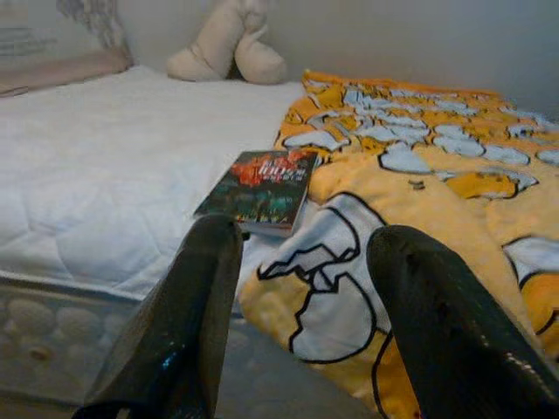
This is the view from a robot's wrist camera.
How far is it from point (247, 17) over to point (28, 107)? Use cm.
80.2 cm
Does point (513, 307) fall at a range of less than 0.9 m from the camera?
yep
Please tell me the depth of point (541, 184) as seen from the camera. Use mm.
601 mm
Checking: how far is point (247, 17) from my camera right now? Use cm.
131.8 cm
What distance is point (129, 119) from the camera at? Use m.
0.862 m
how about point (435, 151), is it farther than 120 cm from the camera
nope
